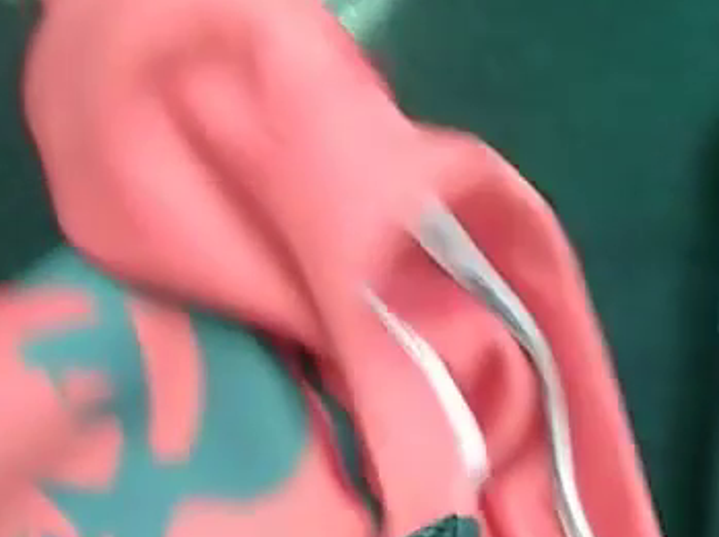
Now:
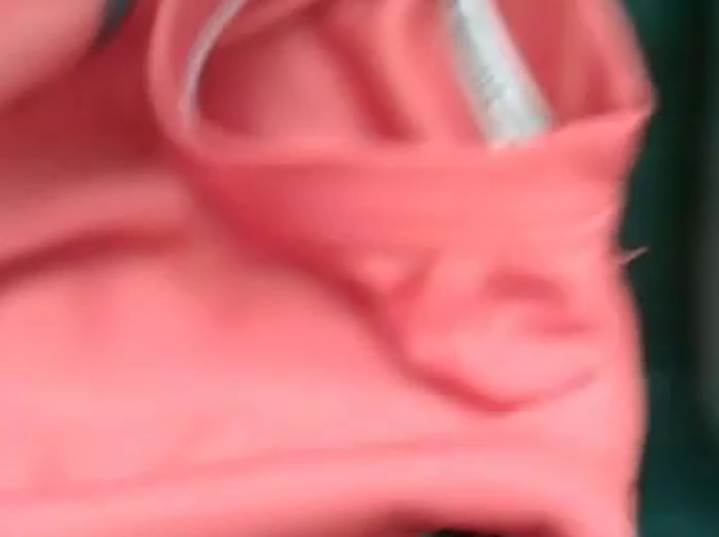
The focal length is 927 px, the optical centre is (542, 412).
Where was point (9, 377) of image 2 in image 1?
out of view
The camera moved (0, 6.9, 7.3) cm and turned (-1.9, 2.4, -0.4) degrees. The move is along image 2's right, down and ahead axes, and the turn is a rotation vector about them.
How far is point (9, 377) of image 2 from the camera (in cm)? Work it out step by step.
Match in image 1: out of view, so can't triangulate
Depth by eye ≈ 13.7 cm
